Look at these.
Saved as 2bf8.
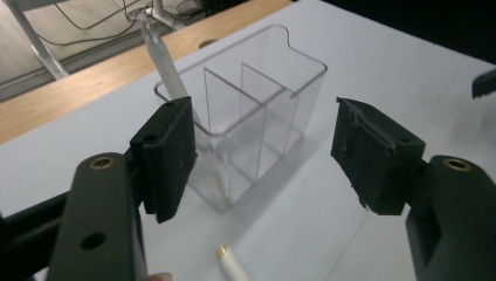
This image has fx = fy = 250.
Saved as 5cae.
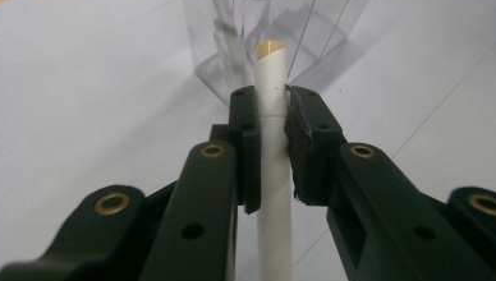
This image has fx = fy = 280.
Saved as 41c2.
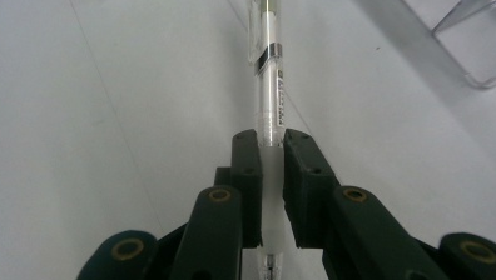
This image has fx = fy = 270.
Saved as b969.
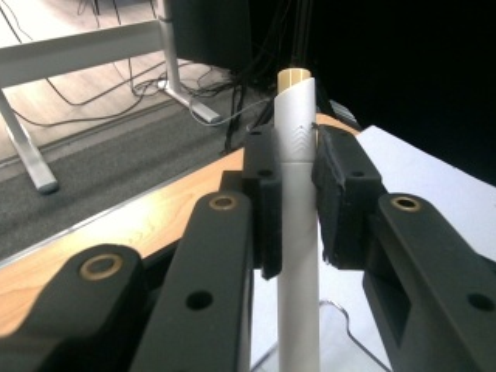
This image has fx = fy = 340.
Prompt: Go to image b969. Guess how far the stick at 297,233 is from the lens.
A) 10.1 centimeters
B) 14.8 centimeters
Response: A

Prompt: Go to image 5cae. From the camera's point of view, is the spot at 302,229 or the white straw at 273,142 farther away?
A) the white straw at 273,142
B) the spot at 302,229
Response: B

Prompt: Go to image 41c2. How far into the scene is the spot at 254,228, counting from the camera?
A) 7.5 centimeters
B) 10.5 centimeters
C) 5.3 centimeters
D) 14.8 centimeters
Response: A

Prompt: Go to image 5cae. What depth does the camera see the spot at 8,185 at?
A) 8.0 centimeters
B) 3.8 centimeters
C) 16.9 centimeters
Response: C

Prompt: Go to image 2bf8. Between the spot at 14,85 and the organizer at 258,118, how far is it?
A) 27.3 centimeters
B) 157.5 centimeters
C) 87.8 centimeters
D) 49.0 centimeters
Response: B

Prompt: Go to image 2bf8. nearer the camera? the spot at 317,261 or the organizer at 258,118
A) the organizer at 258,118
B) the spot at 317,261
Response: A

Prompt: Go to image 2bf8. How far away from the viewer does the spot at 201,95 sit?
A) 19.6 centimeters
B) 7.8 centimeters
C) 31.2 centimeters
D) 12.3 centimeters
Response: A

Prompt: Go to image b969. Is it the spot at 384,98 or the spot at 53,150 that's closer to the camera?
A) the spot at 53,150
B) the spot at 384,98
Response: B

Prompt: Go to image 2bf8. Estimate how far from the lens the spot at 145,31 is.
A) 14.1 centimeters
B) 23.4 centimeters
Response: A

